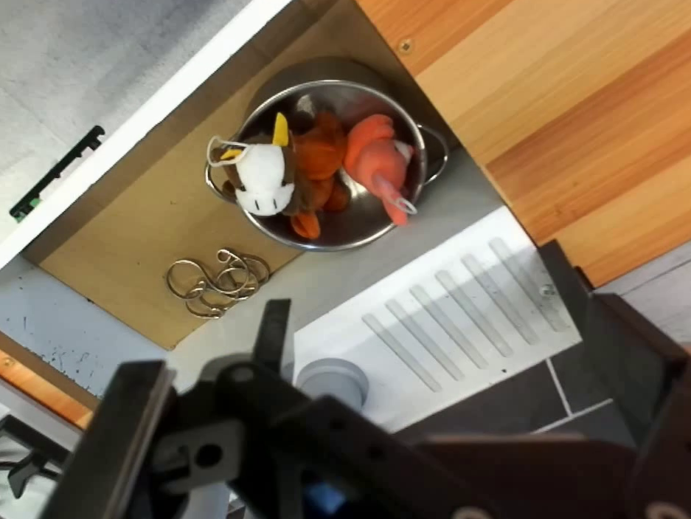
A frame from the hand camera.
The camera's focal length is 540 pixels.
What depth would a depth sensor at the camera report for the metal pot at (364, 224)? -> approx. 0.372 m
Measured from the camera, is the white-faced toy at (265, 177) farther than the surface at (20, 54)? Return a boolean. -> false
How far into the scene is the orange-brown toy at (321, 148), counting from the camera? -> approx. 0.335 m
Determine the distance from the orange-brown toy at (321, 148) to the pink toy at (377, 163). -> approx. 0.039 m
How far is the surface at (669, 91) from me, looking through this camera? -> approx. 0.256 m
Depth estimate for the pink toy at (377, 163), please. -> approx. 0.319 m
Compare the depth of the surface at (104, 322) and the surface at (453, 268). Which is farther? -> the surface at (104, 322)
